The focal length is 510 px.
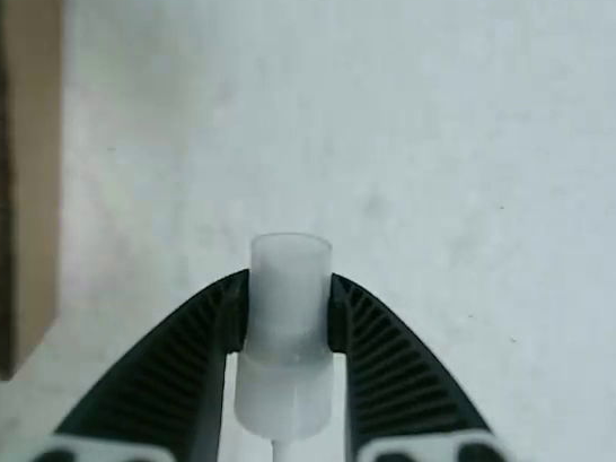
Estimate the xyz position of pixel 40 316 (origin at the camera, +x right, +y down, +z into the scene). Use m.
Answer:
(-0.117, 0.037, 0.221)

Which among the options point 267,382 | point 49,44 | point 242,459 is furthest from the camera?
point 242,459

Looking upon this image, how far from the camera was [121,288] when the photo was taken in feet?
0.736

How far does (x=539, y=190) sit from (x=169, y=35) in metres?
0.165

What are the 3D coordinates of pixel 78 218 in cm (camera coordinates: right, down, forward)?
(-9.7, -0.5, 21.5)

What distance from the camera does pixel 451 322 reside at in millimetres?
239

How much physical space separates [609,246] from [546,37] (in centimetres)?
9.8

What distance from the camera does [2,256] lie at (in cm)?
21.7

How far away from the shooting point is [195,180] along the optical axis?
0.697ft

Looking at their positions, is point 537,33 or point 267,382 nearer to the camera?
point 267,382

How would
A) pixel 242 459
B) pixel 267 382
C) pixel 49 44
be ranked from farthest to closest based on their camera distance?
pixel 242 459 > pixel 49 44 > pixel 267 382

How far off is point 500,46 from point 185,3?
12.3 centimetres

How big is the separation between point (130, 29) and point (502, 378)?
0.746ft

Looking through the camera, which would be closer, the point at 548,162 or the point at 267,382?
the point at 267,382

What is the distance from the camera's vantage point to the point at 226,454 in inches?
9.94

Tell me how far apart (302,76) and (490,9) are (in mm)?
76

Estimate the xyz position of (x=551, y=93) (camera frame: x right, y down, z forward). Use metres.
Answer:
(0.099, -0.056, 0.209)

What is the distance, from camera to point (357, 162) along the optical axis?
21.4 cm

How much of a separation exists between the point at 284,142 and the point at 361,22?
2.16 inches

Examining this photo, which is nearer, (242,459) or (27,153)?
(27,153)

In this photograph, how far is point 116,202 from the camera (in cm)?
21.4

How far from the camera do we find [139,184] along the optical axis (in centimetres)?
21.2

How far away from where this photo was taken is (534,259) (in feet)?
0.759
